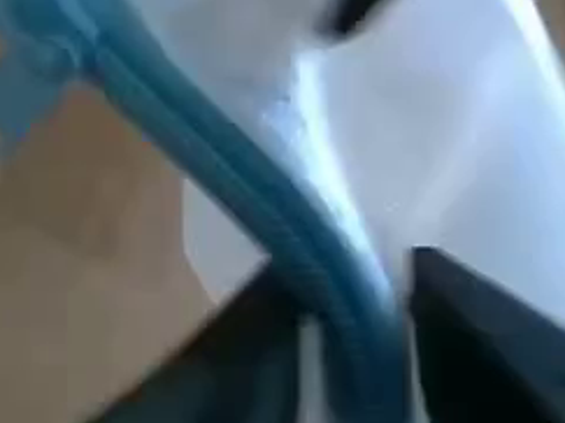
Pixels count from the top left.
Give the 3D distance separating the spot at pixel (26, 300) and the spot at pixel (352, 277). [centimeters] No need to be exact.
Somewhere around 7 cm.
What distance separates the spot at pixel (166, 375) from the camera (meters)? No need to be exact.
It's 0.07 m away.
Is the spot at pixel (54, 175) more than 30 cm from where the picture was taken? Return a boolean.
false
